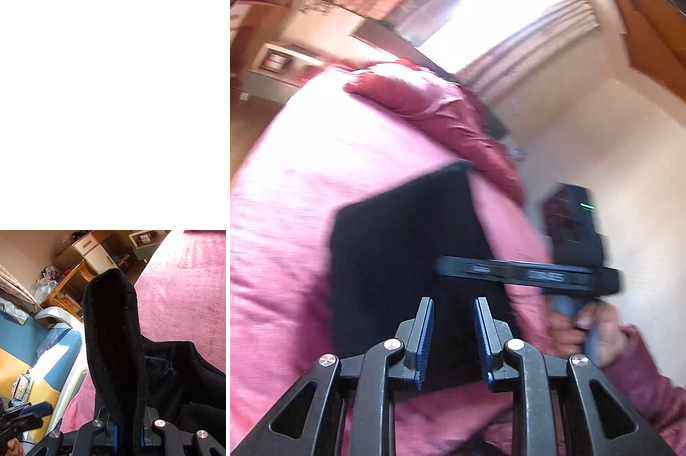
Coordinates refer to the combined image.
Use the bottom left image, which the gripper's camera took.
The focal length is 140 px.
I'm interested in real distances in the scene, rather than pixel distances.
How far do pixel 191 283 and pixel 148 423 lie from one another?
14.93 inches

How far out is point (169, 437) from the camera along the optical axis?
57 millimetres

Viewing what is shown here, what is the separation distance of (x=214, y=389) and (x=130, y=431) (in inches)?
6.25

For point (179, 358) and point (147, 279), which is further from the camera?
point (147, 279)

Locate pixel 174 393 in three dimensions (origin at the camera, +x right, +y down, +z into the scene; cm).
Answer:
(10.0, 8.2, 19.8)

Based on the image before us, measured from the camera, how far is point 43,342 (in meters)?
1.124

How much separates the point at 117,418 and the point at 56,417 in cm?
84.7

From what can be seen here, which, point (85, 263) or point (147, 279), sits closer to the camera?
point (147, 279)

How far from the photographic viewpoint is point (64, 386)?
2.579ft

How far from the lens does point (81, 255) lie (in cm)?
112.5

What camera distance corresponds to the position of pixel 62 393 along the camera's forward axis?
0.787m

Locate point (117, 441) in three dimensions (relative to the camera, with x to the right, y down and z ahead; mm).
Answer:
(1, 56, 65)

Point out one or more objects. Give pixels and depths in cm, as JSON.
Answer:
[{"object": "pants", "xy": [114, 336], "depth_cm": 8.1}]

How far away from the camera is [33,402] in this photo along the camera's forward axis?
782 millimetres

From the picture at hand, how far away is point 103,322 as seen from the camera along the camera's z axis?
0.080 m

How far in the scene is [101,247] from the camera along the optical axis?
1243 millimetres

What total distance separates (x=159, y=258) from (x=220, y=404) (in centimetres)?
58.0
